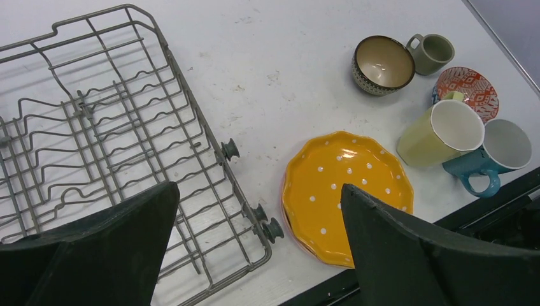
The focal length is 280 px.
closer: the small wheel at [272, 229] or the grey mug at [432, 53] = The small wheel.
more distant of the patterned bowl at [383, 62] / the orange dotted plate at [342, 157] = The patterned bowl.
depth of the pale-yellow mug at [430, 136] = 393 millimetres.
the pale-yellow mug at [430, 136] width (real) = 74 millimetres.
